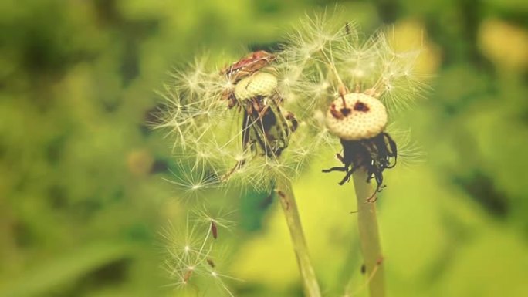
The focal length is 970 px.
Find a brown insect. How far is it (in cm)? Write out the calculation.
Pixel: (245, 71)
Endpoints: (222, 97), (265, 51)
Apparent span = √((265 − 222)² + (97 − 51)²) = 63 px
Real span ≈ 1.2 cm
Depth = focal length × real span ÷ apparent span = 970 × 1.2 ÷ 63 = 18.5 cm
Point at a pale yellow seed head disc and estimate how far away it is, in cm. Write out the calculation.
Pixel: (356, 117)
Endpoints: (326, 120), (386, 114)
Apparent span = √((386 − 326)² + (120 − 114)²) = 60 px
Real span ≈ 1.0 cm
Depth = focal length × real span ÷ apparent span = 970 × 1.0 ÷ 60 = 16.2 cm
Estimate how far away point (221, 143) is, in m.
0.18
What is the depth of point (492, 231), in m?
0.19
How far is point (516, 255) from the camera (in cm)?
18.8
